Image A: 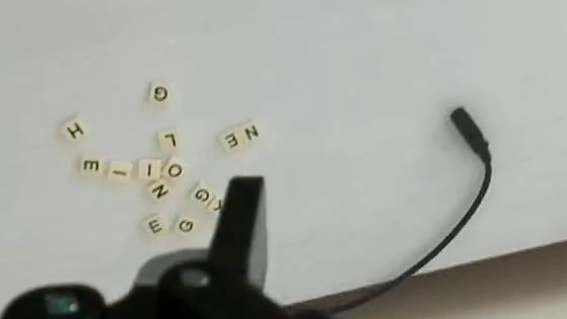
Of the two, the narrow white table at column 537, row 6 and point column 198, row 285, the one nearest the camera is point column 198, row 285.
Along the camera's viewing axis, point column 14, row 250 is 0.654m out.
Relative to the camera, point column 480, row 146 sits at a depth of 0.671m.
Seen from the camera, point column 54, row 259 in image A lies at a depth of 0.664m.
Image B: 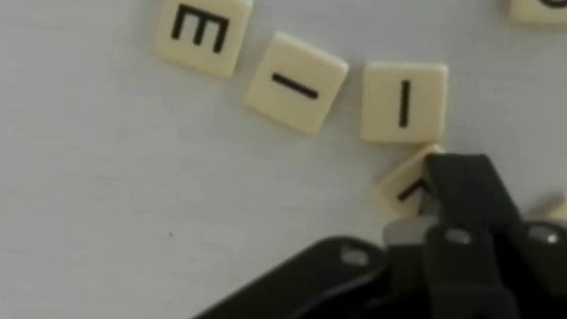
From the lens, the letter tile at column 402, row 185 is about 0.174m away.
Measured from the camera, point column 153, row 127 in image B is 0.176m away.
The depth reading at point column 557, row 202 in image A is 0.737m.
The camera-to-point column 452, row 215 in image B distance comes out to 0.138m.
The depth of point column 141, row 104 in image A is 0.629m.
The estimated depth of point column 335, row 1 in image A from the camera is 0.627m.
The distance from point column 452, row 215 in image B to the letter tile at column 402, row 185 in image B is 0.037m.
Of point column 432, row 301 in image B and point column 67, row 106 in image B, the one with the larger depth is point column 67, row 106 in image B.
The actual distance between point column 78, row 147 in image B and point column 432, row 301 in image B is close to 0.107m.
